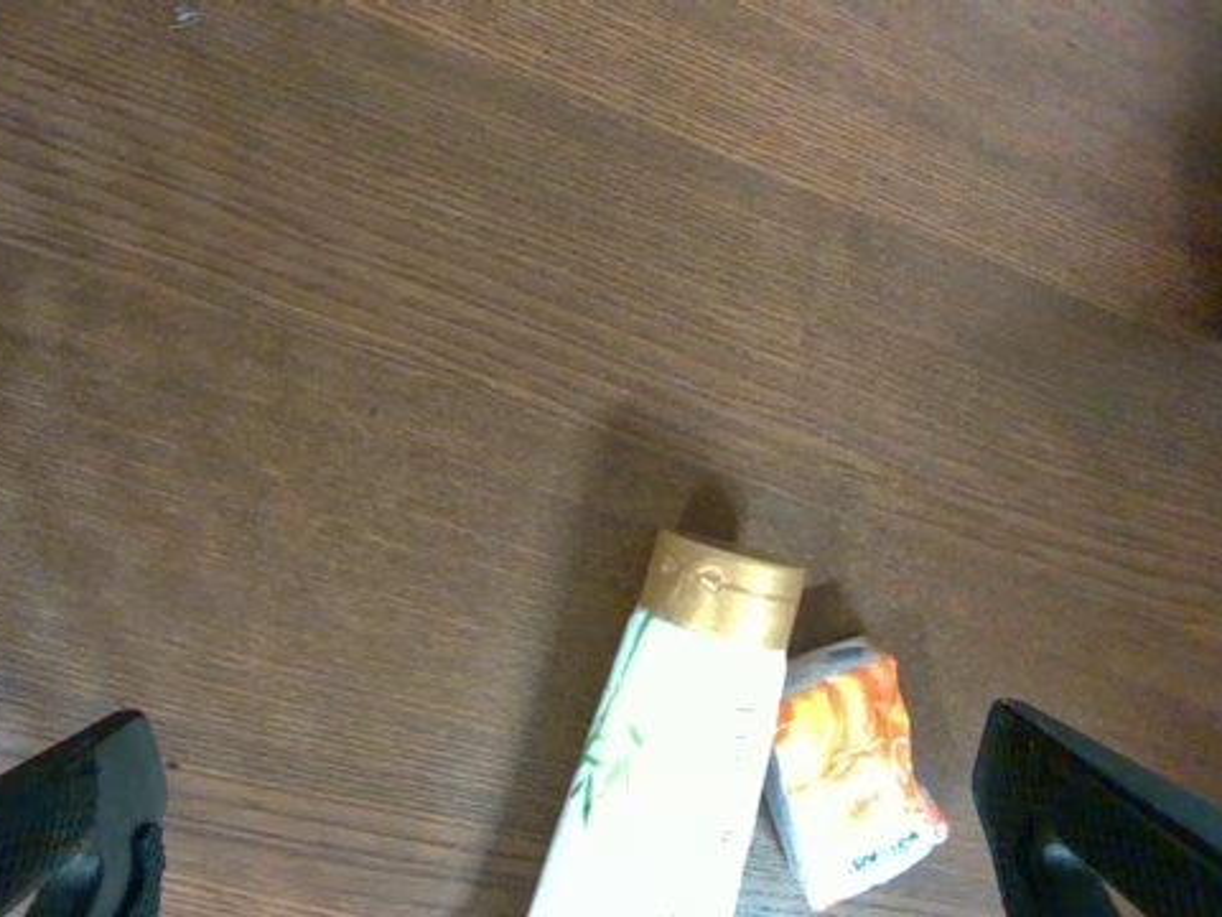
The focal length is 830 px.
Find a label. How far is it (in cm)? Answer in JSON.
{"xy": [655, 829], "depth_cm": 24.3}
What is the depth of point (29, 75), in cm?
24.6
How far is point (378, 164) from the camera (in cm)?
26.5
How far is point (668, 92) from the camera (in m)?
0.280
